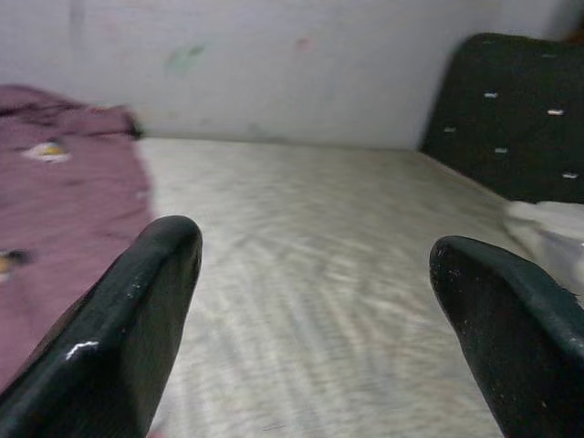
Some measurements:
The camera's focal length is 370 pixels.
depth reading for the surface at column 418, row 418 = 488 mm.
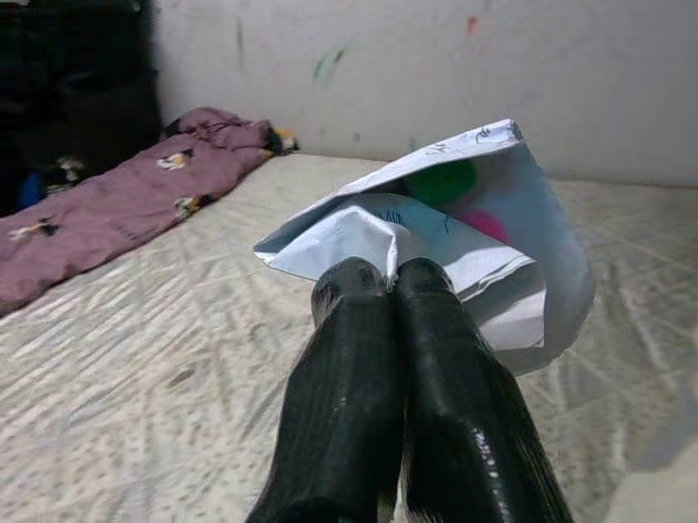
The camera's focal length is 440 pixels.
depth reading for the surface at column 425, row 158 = 122 mm.
